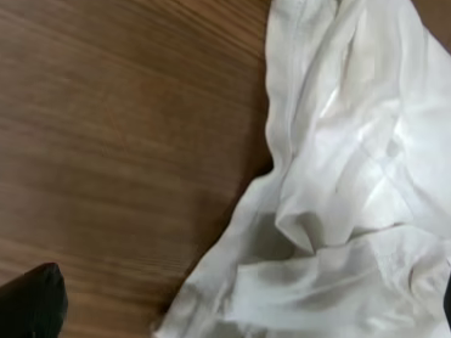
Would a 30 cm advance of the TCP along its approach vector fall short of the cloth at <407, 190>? No.
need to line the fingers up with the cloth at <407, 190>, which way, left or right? Right.
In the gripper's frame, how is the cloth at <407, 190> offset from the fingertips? 8.9 cm to the right, 5.6 cm down and 12.8 cm forward.
